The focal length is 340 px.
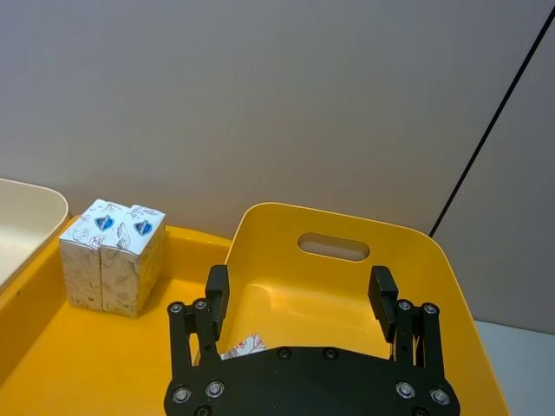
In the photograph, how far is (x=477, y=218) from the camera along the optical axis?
33.8 centimetres

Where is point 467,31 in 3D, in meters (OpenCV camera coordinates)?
(0.137, -0.128, 0.244)

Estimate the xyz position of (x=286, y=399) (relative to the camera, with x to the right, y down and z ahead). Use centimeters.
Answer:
(0.2, 6.0, 10.6)

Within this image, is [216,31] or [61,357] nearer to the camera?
[216,31]

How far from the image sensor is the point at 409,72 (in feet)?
0.87

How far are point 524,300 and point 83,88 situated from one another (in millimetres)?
519

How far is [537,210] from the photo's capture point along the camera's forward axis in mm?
322

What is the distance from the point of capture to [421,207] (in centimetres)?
33.9

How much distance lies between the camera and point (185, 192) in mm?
364

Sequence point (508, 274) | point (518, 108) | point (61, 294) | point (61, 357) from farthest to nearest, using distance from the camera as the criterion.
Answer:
point (508, 274), point (61, 294), point (61, 357), point (518, 108)

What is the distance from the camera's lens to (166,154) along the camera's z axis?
0.34m

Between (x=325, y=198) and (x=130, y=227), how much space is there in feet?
0.62

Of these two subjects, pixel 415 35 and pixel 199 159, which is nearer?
pixel 415 35

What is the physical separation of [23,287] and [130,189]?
0.13 meters

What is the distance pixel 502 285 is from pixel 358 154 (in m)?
0.24

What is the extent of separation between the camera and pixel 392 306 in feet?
0.49

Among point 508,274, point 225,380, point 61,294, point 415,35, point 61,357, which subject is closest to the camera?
point 225,380

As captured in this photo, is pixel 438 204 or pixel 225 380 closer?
pixel 225 380

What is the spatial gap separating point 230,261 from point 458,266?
0.836 ft

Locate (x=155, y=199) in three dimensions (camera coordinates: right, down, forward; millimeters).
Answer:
(-135, -9, 373)

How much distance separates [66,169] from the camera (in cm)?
36.3

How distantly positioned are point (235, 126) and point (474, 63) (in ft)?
0.65

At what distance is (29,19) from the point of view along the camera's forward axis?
27.6cm
